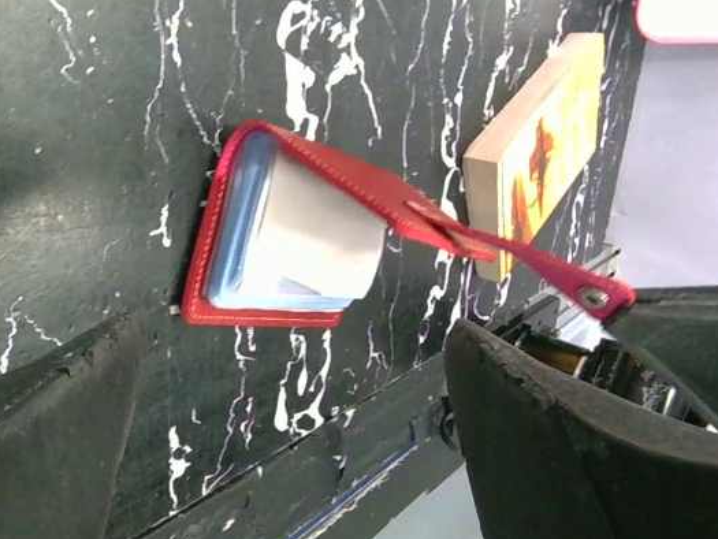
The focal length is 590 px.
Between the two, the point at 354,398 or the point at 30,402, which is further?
the point at 354,398

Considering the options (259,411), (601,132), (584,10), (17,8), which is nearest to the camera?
(17,8)

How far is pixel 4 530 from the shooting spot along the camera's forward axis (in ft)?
0.25

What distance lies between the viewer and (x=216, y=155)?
0.730 feet

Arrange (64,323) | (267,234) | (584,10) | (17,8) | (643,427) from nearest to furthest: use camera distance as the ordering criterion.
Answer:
1. (643,427)
2. (17,8)
3. (64,323)
4. (267,234)
5. (584,10)

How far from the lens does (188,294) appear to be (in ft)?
0.74

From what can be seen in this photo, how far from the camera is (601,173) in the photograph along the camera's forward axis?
24.96 inches

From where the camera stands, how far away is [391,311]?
0.36 m

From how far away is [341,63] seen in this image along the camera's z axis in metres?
0.27

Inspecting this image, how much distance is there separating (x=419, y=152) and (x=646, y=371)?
24.6 centimetres

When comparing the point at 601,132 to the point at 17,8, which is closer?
the point at 17,8

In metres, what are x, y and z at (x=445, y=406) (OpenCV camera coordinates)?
(0.066, 0.107, 0.471)

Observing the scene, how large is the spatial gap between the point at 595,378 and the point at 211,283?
35.6 cm

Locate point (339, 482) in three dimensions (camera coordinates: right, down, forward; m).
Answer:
(-0.013, 0.131, 0.367)

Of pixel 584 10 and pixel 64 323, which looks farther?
pixel 584 10

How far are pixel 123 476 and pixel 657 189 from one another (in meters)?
0.66

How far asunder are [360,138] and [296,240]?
7.7 cm

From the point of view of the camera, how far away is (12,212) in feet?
0.54

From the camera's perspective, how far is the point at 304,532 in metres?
0.35

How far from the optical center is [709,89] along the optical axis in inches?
25.14

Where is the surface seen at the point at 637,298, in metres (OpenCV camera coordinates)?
(0.091, 0.009, 0.204)

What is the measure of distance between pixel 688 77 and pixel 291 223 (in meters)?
0.58

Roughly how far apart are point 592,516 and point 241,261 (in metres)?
0.17
